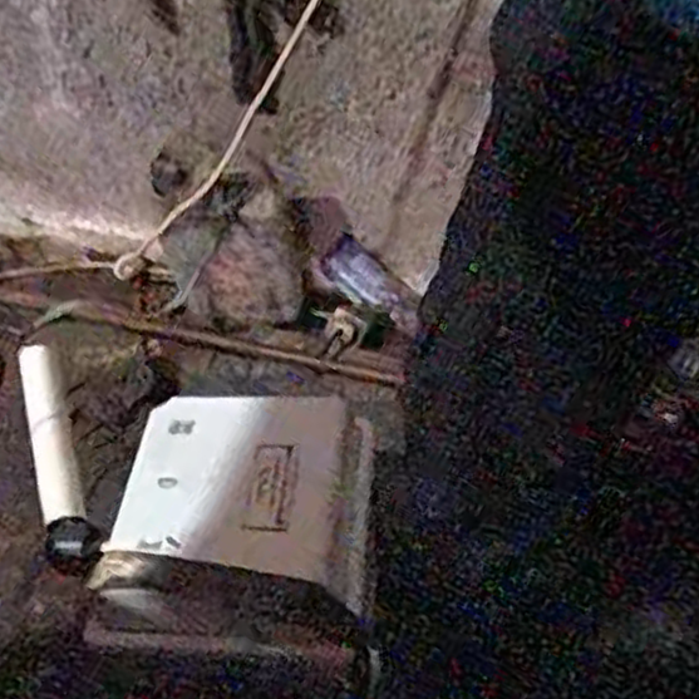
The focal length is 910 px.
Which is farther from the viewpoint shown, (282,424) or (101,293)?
(101,293)

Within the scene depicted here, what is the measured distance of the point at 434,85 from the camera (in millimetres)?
1184

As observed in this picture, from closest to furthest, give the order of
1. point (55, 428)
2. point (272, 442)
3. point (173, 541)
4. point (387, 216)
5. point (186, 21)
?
point (173, 541)
point (272, 442)
point (55, 428)
point (186, 21)
point (387, 216)

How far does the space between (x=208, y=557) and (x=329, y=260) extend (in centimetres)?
104.4

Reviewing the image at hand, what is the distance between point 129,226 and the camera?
57.05 inches

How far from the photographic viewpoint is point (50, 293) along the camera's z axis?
1438mm

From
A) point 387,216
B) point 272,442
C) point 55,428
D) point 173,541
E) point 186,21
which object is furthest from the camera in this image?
point 387,216

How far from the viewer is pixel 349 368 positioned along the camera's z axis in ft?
4.321

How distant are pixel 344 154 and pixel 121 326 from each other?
421mm

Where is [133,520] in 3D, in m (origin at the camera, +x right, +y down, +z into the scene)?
(-0.088, 0.069, 0.361)

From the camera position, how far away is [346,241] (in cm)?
137.1

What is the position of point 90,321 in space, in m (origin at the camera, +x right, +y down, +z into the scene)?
(-0.400, -0.042, 1.397)

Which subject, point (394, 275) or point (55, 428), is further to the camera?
point (394, 275)

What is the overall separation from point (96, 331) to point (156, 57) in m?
0.410

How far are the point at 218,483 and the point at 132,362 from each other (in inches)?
39.69

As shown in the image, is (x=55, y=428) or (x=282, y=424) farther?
(x=55, y=428)

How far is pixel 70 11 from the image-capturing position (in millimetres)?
1228

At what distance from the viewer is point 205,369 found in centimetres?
131.1

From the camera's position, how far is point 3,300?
1439mm

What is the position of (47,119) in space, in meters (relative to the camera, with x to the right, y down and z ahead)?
(-0.445, -0.335, 1.349)

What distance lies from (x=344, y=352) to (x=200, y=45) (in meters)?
0.454

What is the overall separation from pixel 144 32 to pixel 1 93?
0.870ft

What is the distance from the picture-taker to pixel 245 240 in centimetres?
125.7
